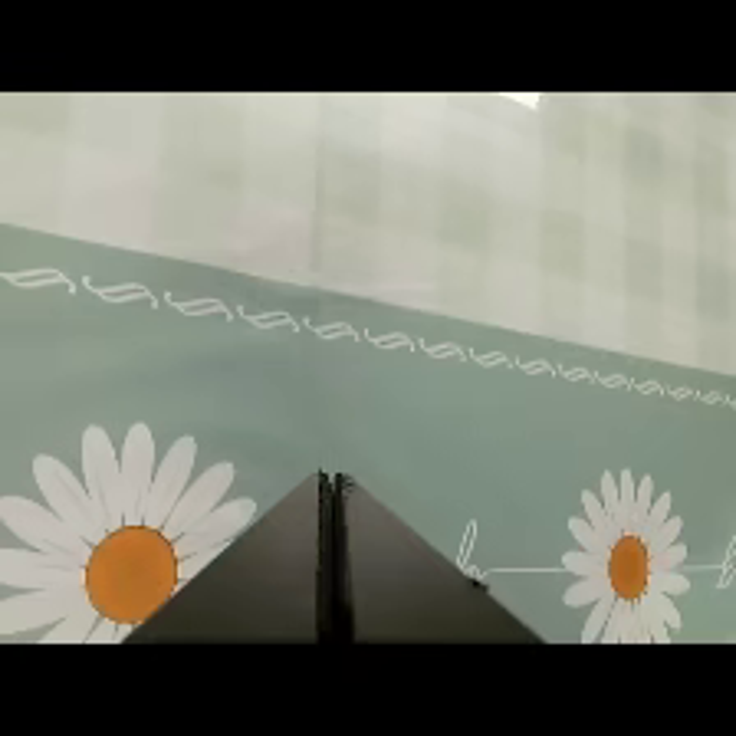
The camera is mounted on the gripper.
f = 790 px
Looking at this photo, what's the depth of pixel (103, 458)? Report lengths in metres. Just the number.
0.31
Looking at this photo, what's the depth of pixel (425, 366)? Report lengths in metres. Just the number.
0.41
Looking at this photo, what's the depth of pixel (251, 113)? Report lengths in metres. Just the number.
0.37
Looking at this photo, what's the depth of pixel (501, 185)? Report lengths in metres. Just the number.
0.45
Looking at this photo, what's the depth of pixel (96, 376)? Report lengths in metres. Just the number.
0.32
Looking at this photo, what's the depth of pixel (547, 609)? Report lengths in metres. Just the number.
0.44
